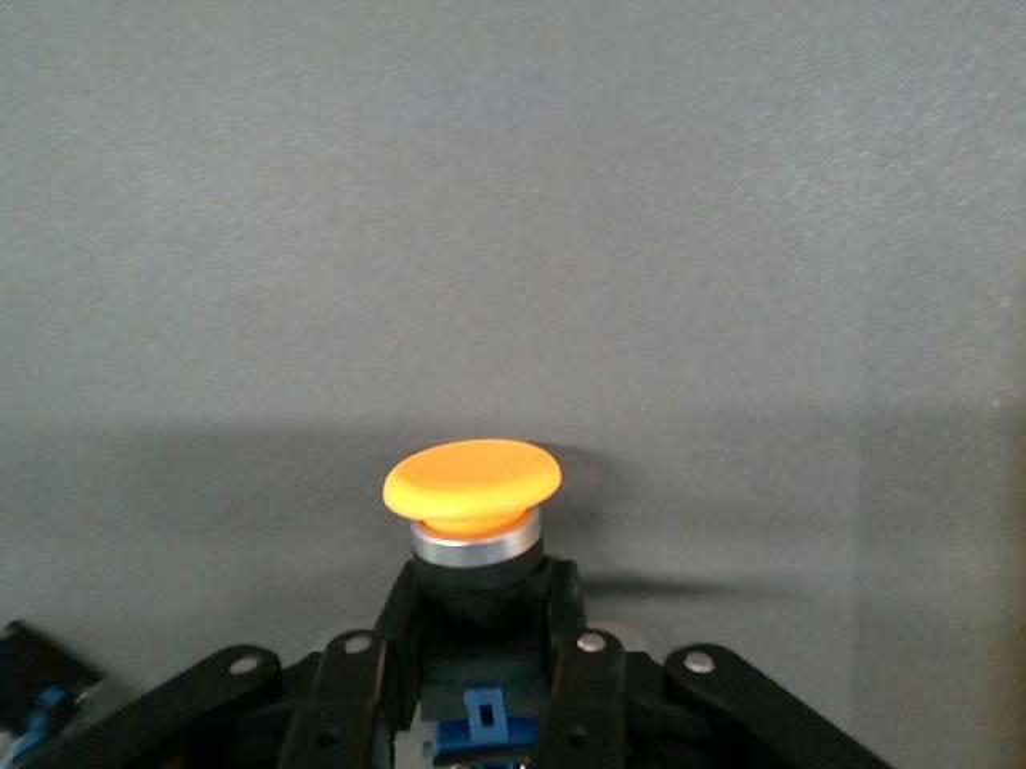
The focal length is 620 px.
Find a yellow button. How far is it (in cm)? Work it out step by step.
Location: (468, 489)
Edges: (383, 489), (555, 489)
Span in pixels = 555 - 383 = 172 px
True span ~ 3.8 cm
Distance = focal length * true span / span in pixels = 620 * 3.8 / 172 = 13.7 cm
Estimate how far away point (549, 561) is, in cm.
14.7
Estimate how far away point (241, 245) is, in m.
0.167
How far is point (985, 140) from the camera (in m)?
0.147
